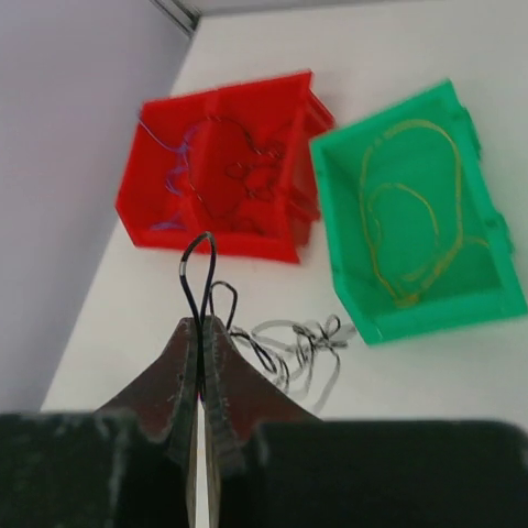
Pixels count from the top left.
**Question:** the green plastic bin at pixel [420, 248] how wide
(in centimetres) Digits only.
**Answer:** 12

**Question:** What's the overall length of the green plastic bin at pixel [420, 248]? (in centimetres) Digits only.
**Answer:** 18

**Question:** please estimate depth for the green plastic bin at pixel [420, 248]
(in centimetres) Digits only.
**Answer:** 41

